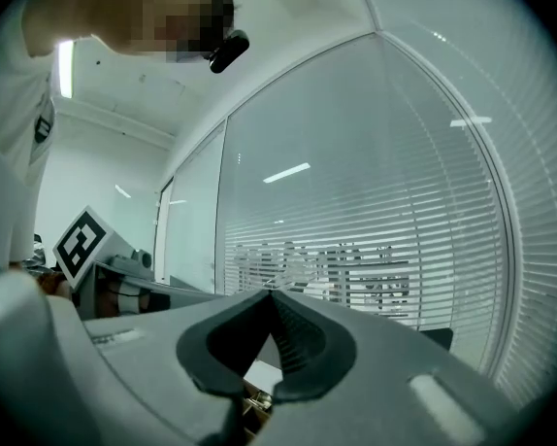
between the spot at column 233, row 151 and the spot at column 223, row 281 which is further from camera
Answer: the spot at column 233, row 151
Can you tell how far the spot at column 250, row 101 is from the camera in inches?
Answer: 33.8in
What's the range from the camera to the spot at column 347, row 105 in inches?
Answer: 18.2in
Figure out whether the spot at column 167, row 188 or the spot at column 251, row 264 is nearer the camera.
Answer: the spot at column 251, row 264
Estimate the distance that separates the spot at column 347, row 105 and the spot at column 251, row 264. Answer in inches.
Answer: 31.2in
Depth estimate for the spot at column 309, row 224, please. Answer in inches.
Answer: 20.2in
